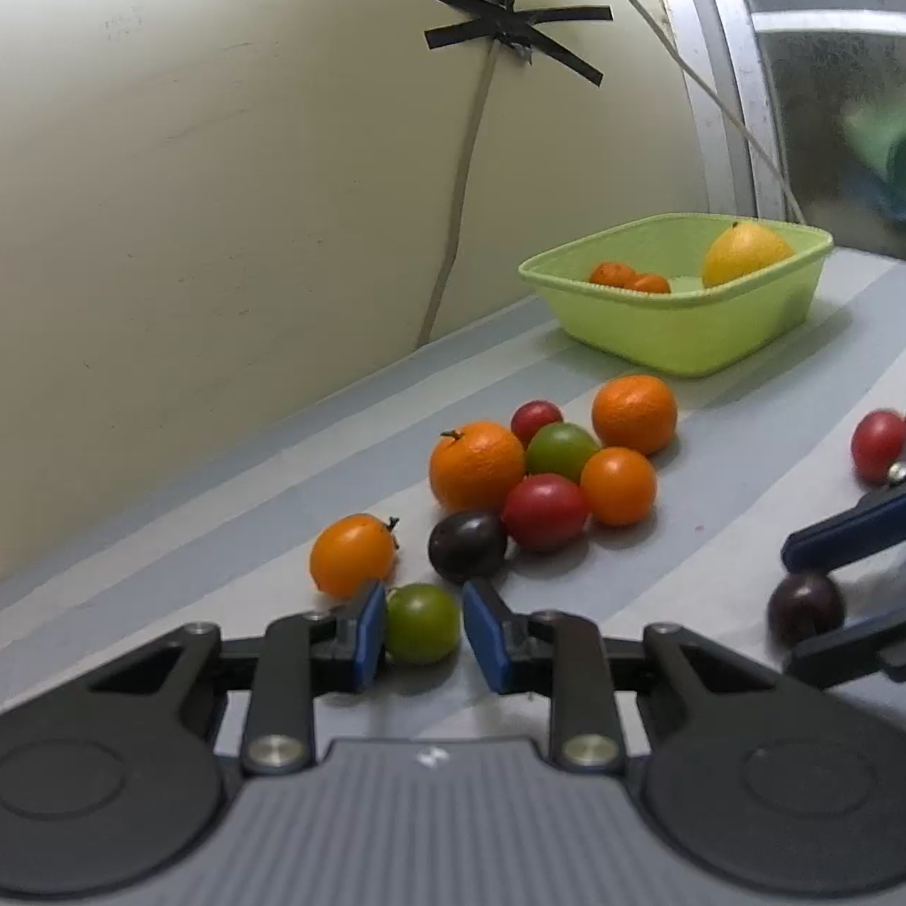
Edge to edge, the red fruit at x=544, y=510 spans 1.2 inches.
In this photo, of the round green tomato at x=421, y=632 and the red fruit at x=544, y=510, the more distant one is the red fruit.
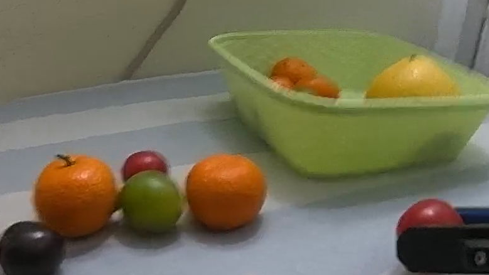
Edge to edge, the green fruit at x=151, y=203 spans 1.2 inches.
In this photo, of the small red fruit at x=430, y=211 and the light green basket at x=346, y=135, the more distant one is the light green basket.
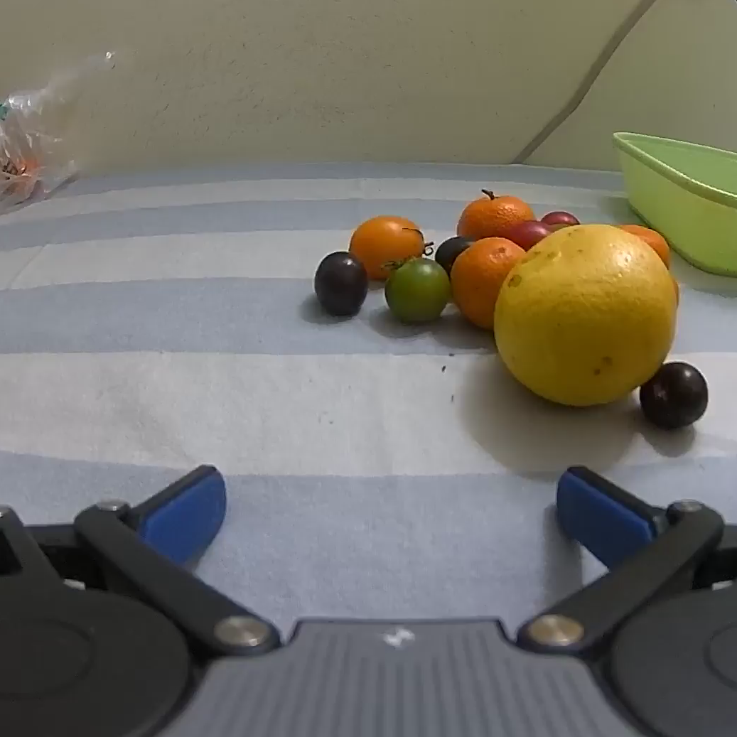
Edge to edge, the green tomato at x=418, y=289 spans 1.1 inches.
